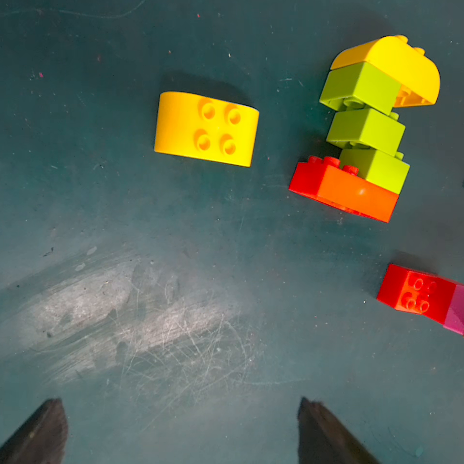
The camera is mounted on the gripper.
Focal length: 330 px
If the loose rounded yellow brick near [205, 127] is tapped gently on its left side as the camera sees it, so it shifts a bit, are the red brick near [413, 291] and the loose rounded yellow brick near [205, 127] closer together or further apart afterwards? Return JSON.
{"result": "closer together"}
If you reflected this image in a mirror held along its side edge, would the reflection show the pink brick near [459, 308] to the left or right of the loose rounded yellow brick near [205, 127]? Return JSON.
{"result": "left"}
